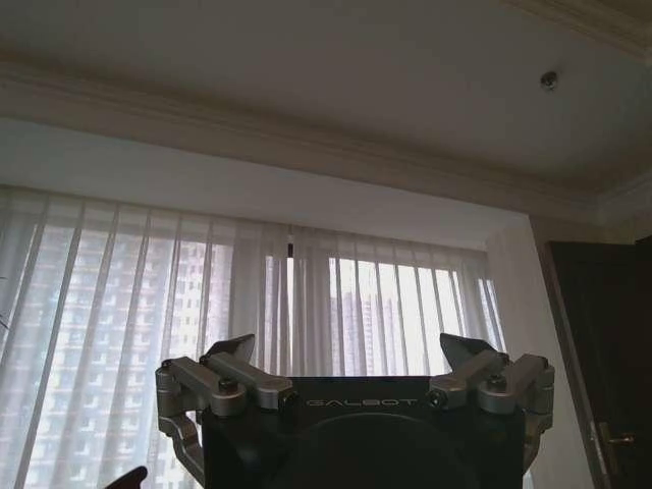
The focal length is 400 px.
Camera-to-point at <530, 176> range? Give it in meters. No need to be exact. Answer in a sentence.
Along the camera's viewing axis, the point at <530, 176> is 2.6 m out.
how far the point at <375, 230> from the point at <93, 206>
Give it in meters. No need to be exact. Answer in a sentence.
A straight line from the point at <375, 230> to the point at <93, 206> would be 1.8 m long.
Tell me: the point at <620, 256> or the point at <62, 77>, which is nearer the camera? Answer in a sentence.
Comparing how far the point at <620, 256> and the point at <62, 77> are from the camera, the nearer is the point at <62, 77>.
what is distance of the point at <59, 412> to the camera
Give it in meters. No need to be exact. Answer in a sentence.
The distance between the lens and the point at <59, 412> is 2.0 m.
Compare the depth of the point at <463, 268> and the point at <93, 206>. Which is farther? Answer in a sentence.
Given the point at <463, 268> and the point at <93, 206>, the farther one from the lens is the point at <463, 268>.
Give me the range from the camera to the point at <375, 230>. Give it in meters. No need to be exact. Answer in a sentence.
From the viewpoint of this photo, the point at <375, 230> is 2.8 m away.
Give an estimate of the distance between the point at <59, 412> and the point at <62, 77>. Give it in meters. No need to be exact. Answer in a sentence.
The point at <59, 412> and the point at <62, 77> are 1.6 m apart.
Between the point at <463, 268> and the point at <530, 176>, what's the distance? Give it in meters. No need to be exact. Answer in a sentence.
Between the point at <463, 268> and the point at <530, 176>, the distance is 1.0 m.
